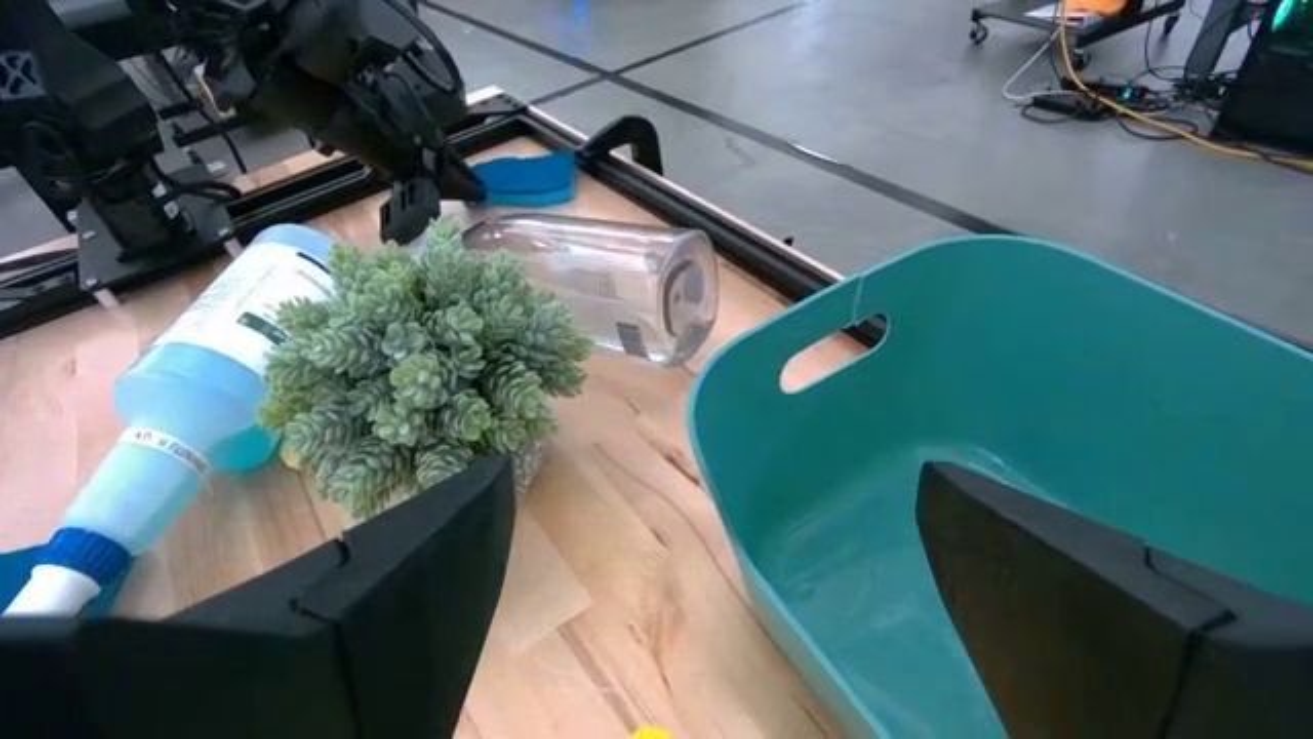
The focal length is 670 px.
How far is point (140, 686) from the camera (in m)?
0.039
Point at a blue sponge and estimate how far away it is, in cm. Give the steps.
Pixel: (526, 181)
Endpoints: (485, 186), (574, 176)
Size in the image = sqrt((574 - 485)^2 + (186 - 176)^2) = 90 px
Real size: about 8.6 cm
Distance = focal length * real size / size in the image = 670 * 8.6 / 90 = 64.0 cm
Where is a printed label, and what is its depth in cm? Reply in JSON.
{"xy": [144, 438], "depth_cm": 34.9}
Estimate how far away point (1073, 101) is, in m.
2.488
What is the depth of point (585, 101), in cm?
312.8
